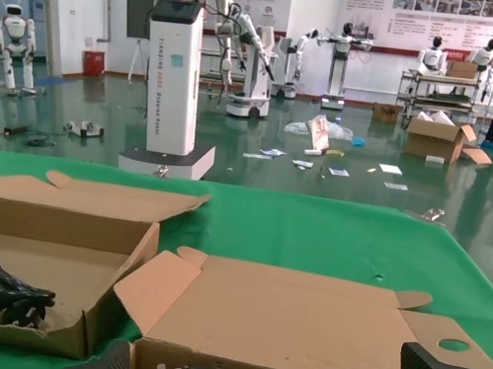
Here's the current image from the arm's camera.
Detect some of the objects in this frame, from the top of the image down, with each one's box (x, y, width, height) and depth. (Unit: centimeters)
- white humanoid robot: [226, 15, 49, 102], 563.3 cm
- white humanoid robot: [317, 23, 55, 87], 667.1 cm
- white humanoid robot: [272, 29, 47, 71], 683.2 cm
- white humanoid robot: [418, 37, 30, 38], 564.6 cm
- red bin: [83, 51, 22, 26], 670.6 cm
- brown cardboard box: [447, 61, 30, 18], 558.2 cm
- brown cardboard box: [372, 104, 31, 19], 622.7 cm
- brown cardboard box: [404, 118, 88, 47], 459.2 cm
- clear plastic bag: [284, 122, 70, 19], 506.0 cm

